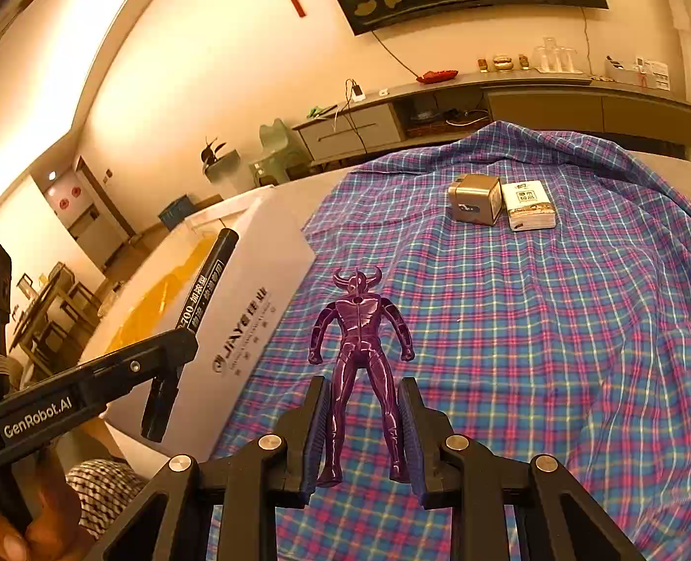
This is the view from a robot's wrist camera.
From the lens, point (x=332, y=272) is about 37.3 cm away.
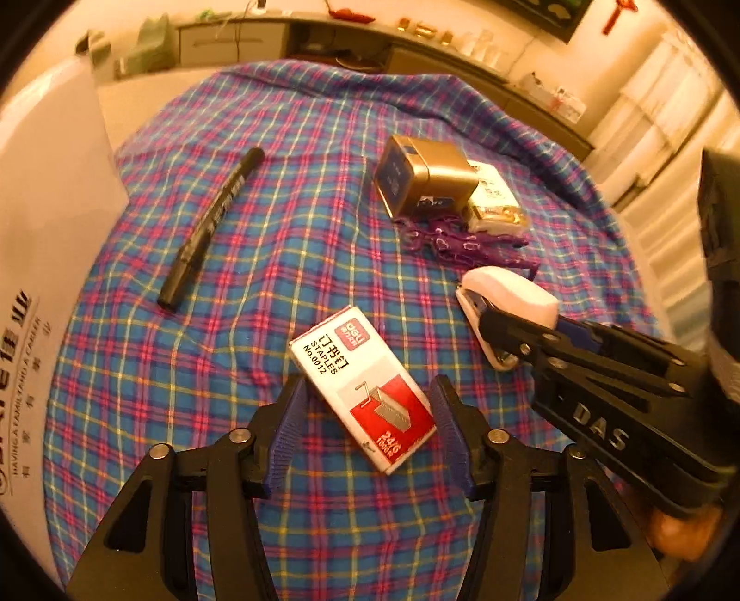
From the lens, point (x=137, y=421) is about 9.2 cm away.
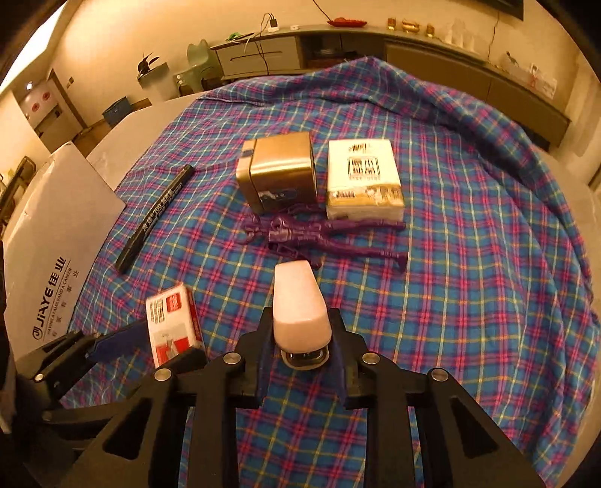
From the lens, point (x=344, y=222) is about 15.4 cm away.
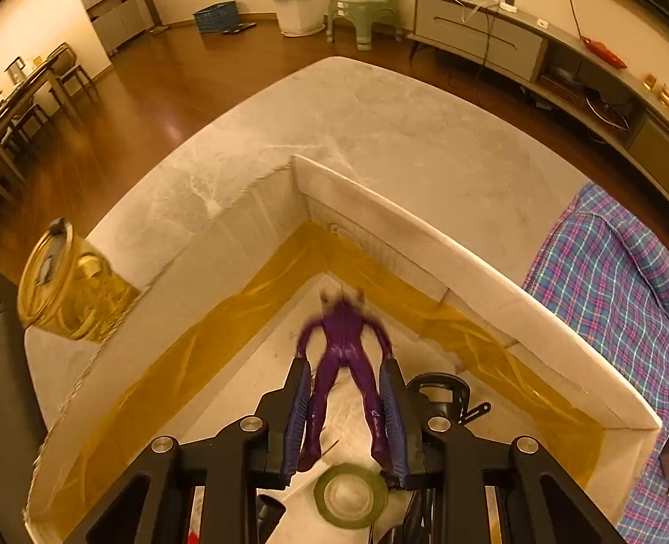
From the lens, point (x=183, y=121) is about 127.8 cm away.
